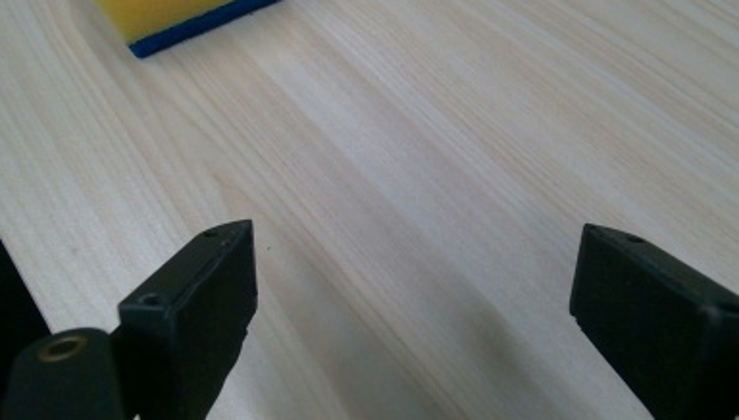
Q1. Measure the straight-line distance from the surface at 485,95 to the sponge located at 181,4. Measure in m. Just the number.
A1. 0.119

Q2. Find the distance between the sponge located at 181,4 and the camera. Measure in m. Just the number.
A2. 0.156

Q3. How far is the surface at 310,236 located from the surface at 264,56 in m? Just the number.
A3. 0.078

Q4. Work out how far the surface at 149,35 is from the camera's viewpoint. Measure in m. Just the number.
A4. 0.161

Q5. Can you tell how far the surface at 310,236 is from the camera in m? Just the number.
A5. 0.138

